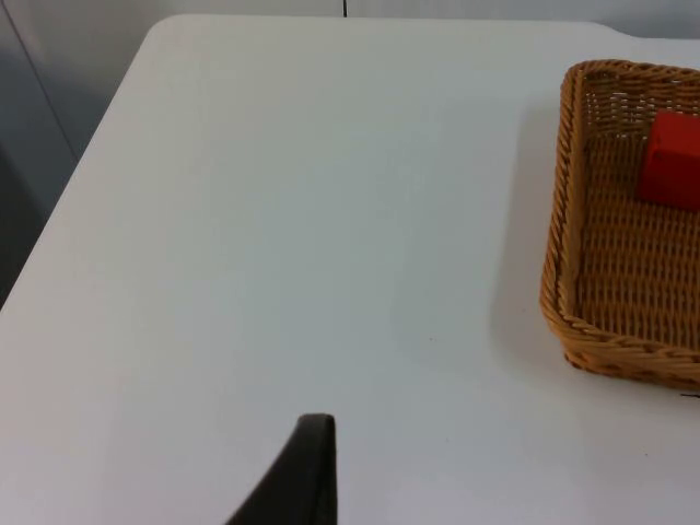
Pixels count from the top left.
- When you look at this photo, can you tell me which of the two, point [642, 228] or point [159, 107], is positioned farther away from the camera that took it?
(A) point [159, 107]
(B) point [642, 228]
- A
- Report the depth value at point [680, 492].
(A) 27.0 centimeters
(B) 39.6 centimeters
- B
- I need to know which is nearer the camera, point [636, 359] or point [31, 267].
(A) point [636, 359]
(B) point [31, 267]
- A
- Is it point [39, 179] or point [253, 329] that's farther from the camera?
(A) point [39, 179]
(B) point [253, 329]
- A
